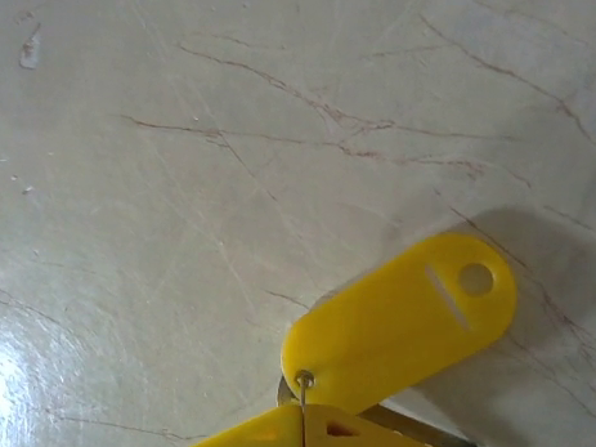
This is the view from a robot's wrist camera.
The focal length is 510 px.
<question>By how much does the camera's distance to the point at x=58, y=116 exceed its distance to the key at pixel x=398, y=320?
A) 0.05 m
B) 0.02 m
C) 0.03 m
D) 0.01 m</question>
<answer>C</answer>
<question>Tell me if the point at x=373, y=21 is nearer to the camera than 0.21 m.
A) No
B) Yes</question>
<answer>B</answer>
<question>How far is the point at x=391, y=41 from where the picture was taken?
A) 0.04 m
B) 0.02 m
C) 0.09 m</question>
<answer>C</answer>
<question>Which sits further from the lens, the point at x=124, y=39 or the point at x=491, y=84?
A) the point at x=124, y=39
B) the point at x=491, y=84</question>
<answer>A</answer>
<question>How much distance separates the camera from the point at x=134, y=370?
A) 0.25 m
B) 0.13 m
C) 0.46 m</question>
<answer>B</answer>
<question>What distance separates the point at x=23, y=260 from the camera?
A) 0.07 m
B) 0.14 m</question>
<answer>B</answer>
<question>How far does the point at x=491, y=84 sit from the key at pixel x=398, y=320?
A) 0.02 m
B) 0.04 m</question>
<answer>B</answer>
